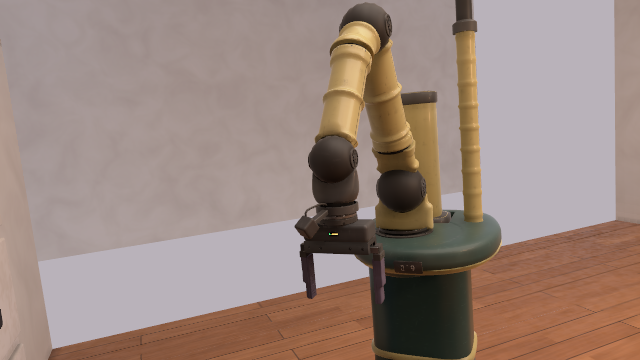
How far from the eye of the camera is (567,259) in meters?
3.417

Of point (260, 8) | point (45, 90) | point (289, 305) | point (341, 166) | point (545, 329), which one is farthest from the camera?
point (260, 8)

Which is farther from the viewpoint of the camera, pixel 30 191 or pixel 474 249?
pixel 30 191

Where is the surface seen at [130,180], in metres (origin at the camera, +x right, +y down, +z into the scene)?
(-2.147, 0.006, 5.046)

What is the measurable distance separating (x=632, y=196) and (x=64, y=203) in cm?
576.9

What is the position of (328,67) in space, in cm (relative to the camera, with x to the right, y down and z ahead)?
(11.1, -147.2, 582.8)

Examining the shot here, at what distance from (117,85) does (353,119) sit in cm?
487.5

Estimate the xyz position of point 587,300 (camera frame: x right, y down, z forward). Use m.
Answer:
(1.608, 0.724, 2.678)

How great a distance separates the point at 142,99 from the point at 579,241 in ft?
15.191

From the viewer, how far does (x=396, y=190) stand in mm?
1025

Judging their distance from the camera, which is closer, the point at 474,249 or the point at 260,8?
the point at 474,249

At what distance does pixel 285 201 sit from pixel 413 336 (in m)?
4.628

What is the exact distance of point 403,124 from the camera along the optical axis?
3.178 ft

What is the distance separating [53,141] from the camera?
4.735 metres

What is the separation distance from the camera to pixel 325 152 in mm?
682

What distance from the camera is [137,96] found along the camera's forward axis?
500.4 cm

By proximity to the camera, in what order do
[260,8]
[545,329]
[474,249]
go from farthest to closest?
[260,8], [545,329], [474,249]

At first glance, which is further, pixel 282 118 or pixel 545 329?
pixel 282 118

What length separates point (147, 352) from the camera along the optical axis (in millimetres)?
2504

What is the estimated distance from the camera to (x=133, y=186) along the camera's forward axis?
5063 millimetres

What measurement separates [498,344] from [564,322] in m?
0.464

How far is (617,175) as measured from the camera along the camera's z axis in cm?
434.9

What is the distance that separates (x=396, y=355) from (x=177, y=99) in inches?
181.03
